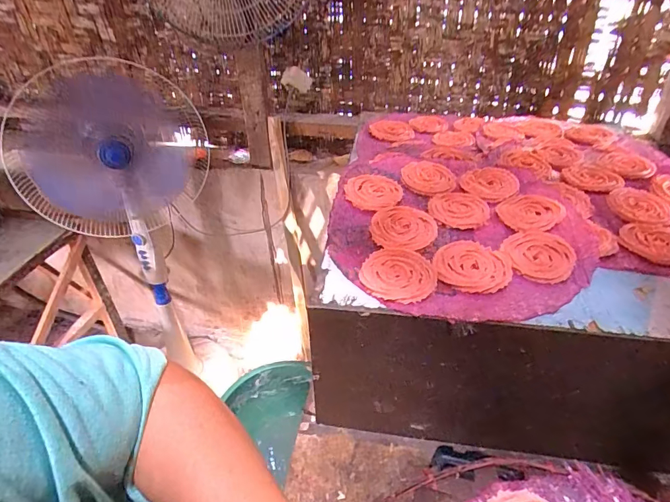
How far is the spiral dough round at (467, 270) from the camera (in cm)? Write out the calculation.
Edge pixels: (435, 253), (509, 282)
Actual size ≈ 9.3 cm
Size in the image = sqrt((509 - 435)^2 + (282 - 253)^2) = 79 px
Focal length ≈ 430 px
Depth = focal length * actual size / size in the image = 430 * 9.3 / 79 = 50.6 cm
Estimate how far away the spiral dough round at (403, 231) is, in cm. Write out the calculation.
Edge pixels: (369, 225), (437, 231)
Actual size ≈ 8.9 cm
Size in the image = sqrt((437 - 369)^2 + (231 - 225)^2) = 68 px
Depth = focal length * actual size / size in the image = 430 * 8.9 / 68 = 56.3 cm
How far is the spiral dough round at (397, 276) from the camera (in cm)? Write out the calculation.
Edge pixels: (358, 276), (437, 276)
Actual size ≈ 9.0 cm
Size in the image = 437 - 358 = 79 px
Depth = focal length * actual size / size in the image = 430 * 9.0 / 79 = 49.0 cm
